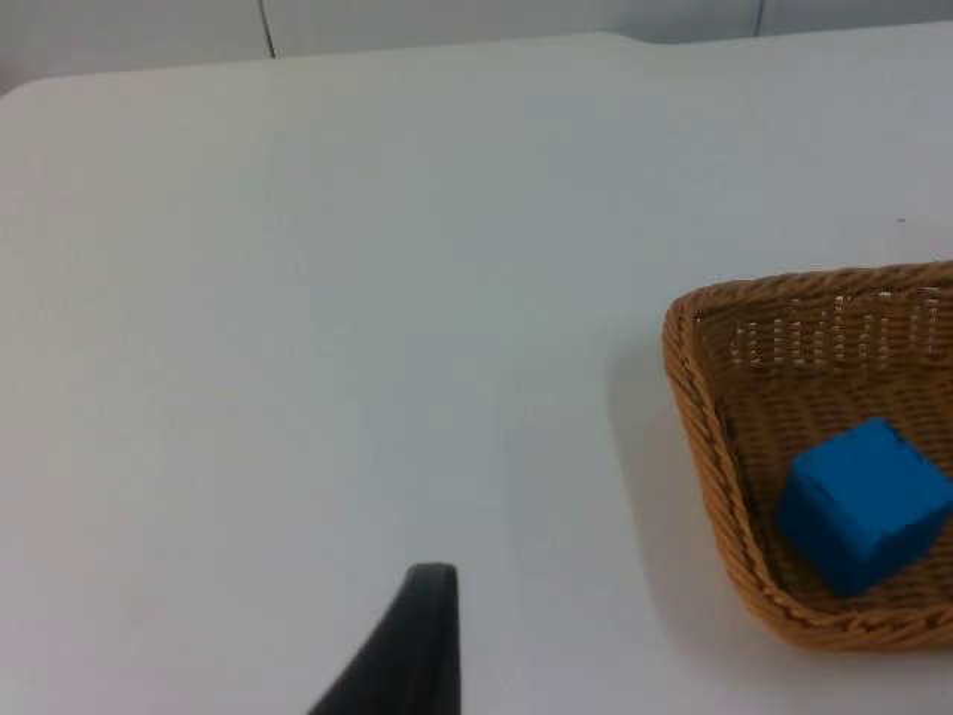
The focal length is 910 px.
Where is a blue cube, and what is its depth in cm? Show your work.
Location: (865, 505)
Edges: (804, 555), (919, 453)
Apparent size = √((919 - 804)² + (555 - 453)²) = 154 px
Actual size ≈ 6.6 cm
Distance = focal length × actual size / apparent size = 910 × 6.6 / 154 = 39.0 cm
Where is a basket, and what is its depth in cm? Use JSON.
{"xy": [782, 361], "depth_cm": 47.8}
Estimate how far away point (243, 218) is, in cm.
60.3
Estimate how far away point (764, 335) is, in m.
0.47
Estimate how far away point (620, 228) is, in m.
0.59
